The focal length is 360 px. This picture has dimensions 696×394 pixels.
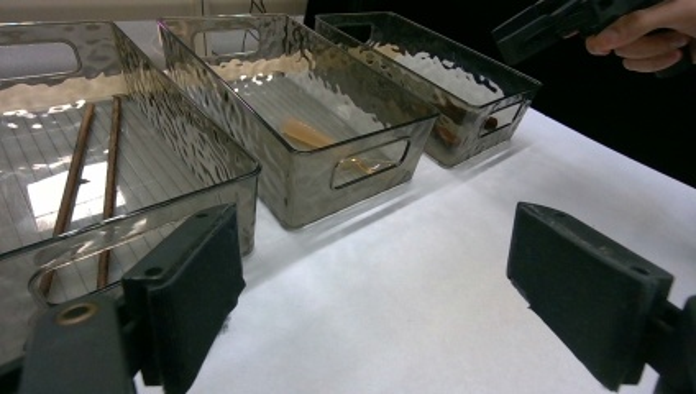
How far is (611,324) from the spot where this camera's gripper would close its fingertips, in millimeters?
64

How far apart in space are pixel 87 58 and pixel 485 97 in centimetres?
45.6

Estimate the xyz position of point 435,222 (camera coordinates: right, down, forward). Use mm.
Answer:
(78, 22, 319)

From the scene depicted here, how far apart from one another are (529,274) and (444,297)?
0.593 ft

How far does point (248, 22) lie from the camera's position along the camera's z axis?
419mm

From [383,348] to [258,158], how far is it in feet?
0.53

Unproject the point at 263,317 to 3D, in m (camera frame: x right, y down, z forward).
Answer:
(-0.053, 0.075, 0.223)

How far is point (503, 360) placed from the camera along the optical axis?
0.23 meters

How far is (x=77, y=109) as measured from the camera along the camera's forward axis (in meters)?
0.34

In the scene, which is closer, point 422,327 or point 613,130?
point 422,327

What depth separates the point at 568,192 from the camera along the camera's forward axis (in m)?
0.40

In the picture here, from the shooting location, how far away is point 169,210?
17.9 centimetres

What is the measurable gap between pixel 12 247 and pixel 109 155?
0.326ft

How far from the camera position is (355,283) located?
255mm

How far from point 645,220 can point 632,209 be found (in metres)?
0.02

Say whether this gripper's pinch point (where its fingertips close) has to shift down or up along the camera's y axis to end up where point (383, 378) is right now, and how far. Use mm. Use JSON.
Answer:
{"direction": "down", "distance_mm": 99}

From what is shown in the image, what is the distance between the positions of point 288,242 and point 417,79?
8.74 inches

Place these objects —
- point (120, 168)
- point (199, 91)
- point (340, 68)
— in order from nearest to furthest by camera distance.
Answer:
point (120, 168)
point (199, 91)
point (340, 68)

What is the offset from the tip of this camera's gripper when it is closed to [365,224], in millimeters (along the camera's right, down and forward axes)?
(5, 15, 188)

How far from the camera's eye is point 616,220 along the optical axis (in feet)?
1.23

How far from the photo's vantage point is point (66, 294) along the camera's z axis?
0.676 ft

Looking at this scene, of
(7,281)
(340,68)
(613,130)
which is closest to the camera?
(7,281)

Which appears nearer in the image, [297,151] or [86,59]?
[297,151]

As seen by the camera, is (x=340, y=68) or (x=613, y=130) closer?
(x=340, y=68)

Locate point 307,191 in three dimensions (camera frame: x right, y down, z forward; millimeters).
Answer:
(-29, -4, 259)

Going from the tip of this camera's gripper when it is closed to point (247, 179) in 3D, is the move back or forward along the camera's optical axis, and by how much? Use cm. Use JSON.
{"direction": "forward", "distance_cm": 9.1}

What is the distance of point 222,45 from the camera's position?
1.371 ft
